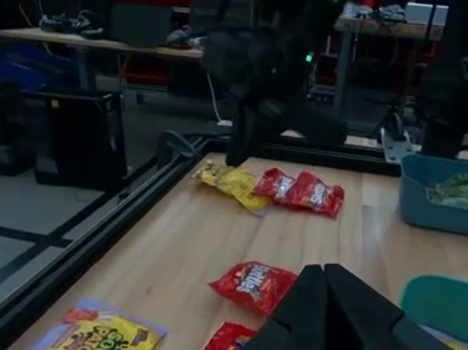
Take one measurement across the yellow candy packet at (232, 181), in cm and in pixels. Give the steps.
Actual span ≈ 10.0 cm
Endpoints: (206, 165), (270, 204)
Span in pixels = √((270 - 206)² + (204 - 165)²) = 75 px
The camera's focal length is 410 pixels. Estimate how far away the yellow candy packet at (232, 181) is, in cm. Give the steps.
Distance from the camera = focal length × actual span / span in pixels = 410 × 10.0 / 75 = 54.7 cm
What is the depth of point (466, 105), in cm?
56.0
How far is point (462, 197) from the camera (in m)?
0.48
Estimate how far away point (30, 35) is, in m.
2.40
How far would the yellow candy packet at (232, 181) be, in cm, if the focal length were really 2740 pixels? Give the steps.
Distance from the camera = focal length × actual span / span in pixels = 2740 × 10.0 / 75 = 365.3 cm
